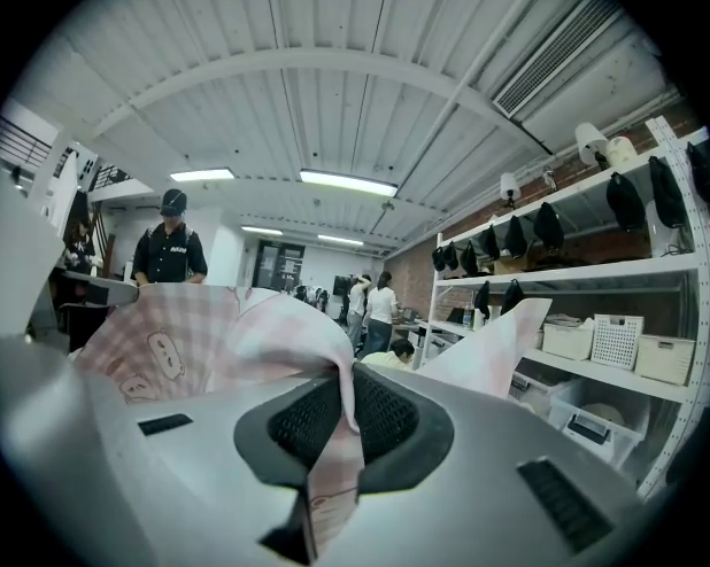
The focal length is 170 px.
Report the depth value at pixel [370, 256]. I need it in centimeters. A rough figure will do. 536
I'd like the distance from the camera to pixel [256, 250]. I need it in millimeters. 4905
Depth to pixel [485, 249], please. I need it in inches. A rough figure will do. 41
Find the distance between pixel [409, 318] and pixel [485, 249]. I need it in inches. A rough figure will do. 84
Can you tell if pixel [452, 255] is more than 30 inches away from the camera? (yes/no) yes
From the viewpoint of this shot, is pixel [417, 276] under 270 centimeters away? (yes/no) no
